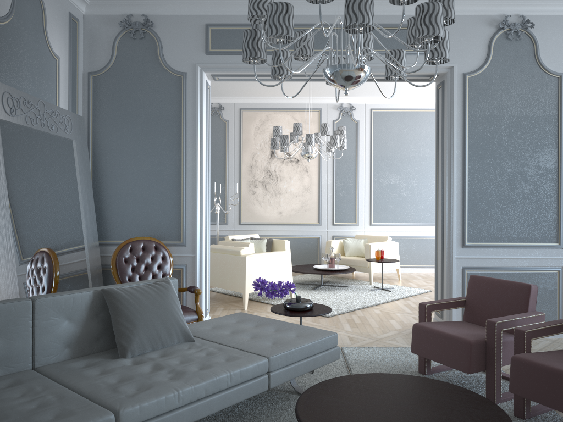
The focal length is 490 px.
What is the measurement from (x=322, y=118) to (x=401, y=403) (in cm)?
597

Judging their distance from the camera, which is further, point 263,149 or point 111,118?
point 263,149

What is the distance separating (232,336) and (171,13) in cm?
275

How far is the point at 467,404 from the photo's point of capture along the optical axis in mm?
2113

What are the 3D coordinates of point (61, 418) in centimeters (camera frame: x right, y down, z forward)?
(-75, 74, 166)

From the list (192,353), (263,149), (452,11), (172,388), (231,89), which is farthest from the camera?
(263,149)

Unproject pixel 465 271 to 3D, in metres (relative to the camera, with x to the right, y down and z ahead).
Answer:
(1.52, 0.57, 4.02)

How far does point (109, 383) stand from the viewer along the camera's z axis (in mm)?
1990

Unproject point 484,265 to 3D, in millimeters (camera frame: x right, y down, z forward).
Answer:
(1672, 522, 4022)

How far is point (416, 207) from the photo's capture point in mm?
7657

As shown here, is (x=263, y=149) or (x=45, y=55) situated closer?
(x=45, y=55)

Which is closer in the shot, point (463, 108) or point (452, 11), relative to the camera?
point (452, 11)

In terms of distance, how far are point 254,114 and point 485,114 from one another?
14.0ft

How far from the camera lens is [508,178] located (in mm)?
4016

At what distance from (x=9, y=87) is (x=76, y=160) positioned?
0.94 meters

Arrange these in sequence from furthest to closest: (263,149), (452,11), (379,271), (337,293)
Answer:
1. (263,149)
2. (379,271)
3. (337,293)
4. (452,11)

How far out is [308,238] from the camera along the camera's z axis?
7683 mm

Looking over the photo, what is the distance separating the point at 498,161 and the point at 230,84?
13.0 ft

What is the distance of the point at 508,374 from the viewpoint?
3072 mm

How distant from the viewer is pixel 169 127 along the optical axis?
13.3 ft

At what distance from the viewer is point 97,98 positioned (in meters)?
4.05

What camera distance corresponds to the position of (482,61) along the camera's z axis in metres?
4.02

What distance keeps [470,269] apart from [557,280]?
72 centimetres
